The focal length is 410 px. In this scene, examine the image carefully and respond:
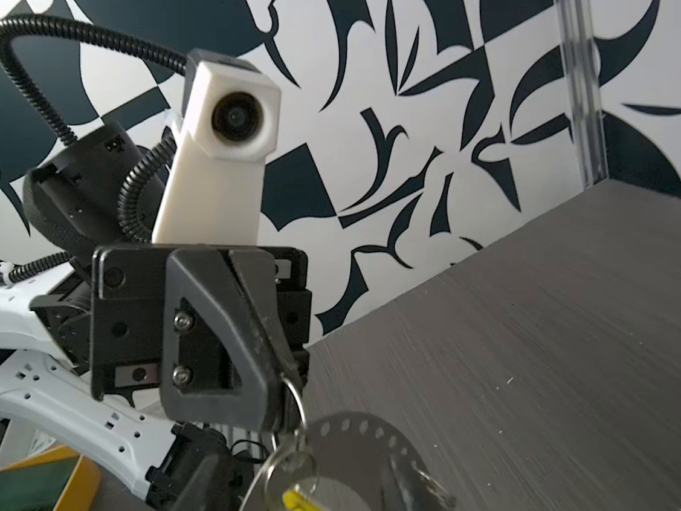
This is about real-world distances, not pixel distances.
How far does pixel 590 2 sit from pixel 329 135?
45.3 cm

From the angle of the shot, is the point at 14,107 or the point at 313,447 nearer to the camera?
the point at 313,447

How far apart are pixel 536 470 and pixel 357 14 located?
0.59 meters

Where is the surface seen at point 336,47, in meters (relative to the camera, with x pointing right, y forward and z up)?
(-0.009, 0.615, 0.300)

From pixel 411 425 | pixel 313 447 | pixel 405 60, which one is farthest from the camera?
pixel 405 60

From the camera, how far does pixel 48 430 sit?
1.319ft

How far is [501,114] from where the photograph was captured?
0.73 meters

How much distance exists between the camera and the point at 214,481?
80mm

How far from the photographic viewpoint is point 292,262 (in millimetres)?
213

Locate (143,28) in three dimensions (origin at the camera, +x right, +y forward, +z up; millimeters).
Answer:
(-275, 534, 297)

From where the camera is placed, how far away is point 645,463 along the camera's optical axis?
15.89 inches

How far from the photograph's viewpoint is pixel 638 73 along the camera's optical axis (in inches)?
25.54

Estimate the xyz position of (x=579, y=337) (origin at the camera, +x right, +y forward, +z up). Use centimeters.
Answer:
(29.2, 53.1, -9.3)

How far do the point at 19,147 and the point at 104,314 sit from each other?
0.56m

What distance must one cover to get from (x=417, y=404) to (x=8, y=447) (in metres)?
0.75

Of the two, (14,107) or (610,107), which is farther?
(610,107)

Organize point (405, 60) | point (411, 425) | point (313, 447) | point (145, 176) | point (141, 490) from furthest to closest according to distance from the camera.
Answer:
point (405, 60) → point (411, 425) → point (141, 490) → point (145, 176) → point (313, 447)

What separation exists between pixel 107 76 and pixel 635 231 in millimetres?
797

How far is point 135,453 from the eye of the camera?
1.327ft

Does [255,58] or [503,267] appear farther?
[503,267]

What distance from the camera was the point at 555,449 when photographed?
441 millimetres

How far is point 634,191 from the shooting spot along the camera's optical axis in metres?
0.71

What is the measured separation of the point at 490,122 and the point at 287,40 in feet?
1.24
